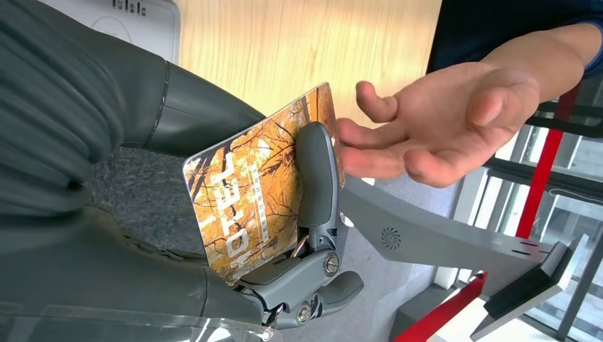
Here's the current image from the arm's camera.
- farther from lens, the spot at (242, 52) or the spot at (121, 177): spot at (121, 177)
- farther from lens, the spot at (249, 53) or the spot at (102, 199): spot at (102, 199)
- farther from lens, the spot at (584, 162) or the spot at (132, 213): spot at (584, 162)
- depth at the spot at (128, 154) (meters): 0.99
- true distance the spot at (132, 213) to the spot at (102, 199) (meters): 0.11
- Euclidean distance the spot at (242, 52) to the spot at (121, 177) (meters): 0.86
